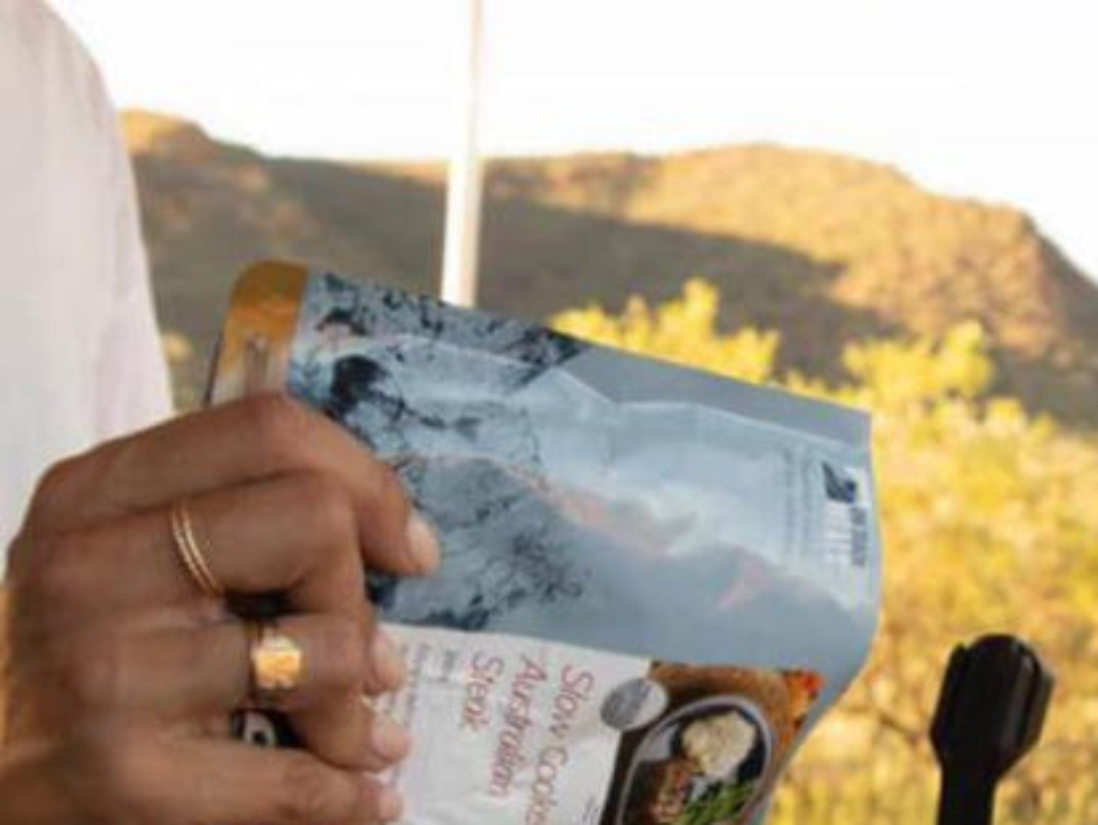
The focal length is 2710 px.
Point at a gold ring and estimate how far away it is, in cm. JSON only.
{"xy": [192, 552], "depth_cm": 62.5}
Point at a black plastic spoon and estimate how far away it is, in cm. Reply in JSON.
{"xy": [969, 789], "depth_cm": 78.4}
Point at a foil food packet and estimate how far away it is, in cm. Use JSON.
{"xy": [562, 605], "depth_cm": 67.8}
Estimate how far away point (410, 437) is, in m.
0.65
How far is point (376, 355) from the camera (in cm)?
65.3
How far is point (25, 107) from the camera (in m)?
0.91
